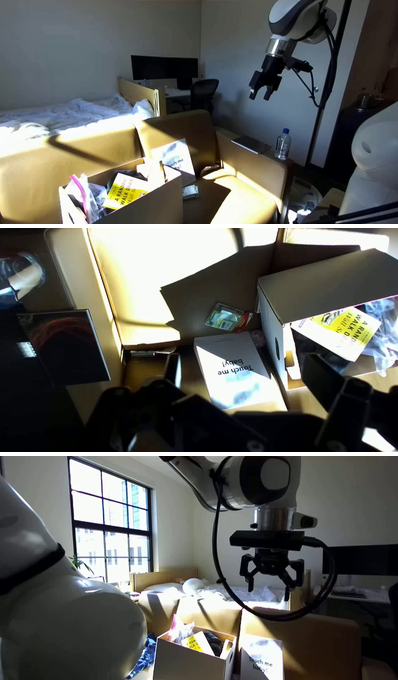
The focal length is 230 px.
How far from the camera would you say the small green package at pixel (x=225, y=316) is?
0.859m.
Can you tell how far the surface at (x=321, y=298) is from the camera?
0.625m.
Depth to the surface at (x=40, y=297), please.
0.523m.
